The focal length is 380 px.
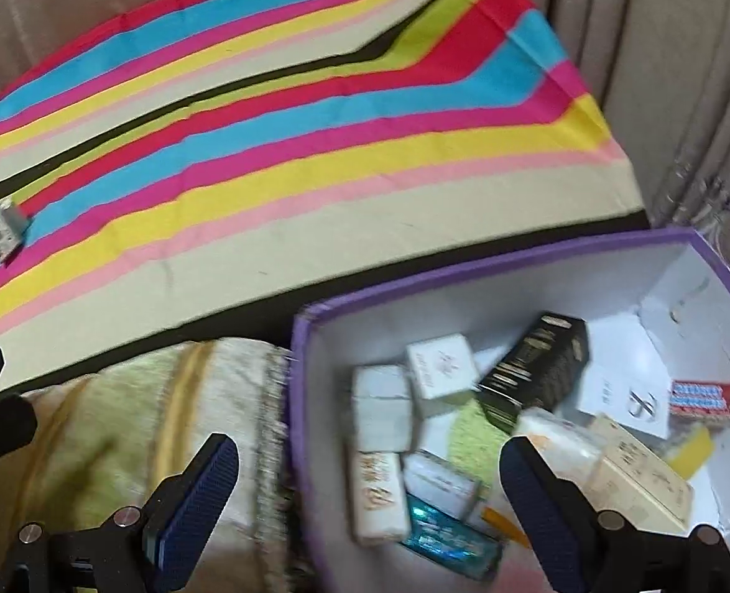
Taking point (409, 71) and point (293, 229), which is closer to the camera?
point (293, 229)

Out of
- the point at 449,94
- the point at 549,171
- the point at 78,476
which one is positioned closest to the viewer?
the point at 78,476

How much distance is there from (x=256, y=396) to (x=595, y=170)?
0.29 m

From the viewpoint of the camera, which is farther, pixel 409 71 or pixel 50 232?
pixel 409 71

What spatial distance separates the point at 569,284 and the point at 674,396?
0.12 meters

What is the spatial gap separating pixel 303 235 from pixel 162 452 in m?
0.15

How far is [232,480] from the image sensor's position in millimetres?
102

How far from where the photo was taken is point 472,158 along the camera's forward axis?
269 millimetres

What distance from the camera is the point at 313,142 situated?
29.3 cm

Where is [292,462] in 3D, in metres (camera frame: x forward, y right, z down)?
(0.148, -0.031, 0.069)

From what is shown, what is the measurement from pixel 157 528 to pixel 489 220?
0.23 meters

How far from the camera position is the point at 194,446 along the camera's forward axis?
128 mm

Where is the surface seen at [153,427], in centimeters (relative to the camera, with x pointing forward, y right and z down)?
(12.9, -8.5, 5.0)

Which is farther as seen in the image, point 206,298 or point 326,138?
point 326,138

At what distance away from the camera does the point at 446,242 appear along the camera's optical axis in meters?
0.22

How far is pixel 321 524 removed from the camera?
134 millimetres

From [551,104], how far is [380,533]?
37.4cm

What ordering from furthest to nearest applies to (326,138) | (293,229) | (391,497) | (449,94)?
(449,94)
(326,138)
(293,229)
(391,497)

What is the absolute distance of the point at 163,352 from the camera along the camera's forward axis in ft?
0.57

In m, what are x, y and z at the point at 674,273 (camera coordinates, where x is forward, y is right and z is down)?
(0.237, 0.250, -0.026)

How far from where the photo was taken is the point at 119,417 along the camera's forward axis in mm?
131

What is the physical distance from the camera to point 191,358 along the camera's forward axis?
166 mm

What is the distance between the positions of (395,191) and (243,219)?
0.333 feet
